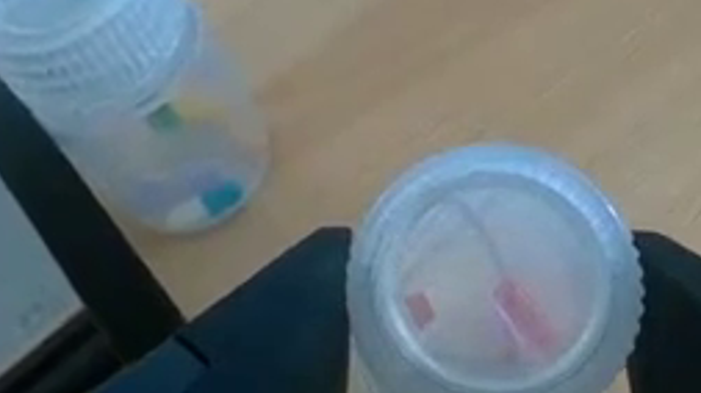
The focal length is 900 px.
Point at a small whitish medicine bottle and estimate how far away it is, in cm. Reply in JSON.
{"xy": [84, 26], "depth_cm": 13.9}
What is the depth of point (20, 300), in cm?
127.9
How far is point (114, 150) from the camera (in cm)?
15.6
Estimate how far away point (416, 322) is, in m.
0.095
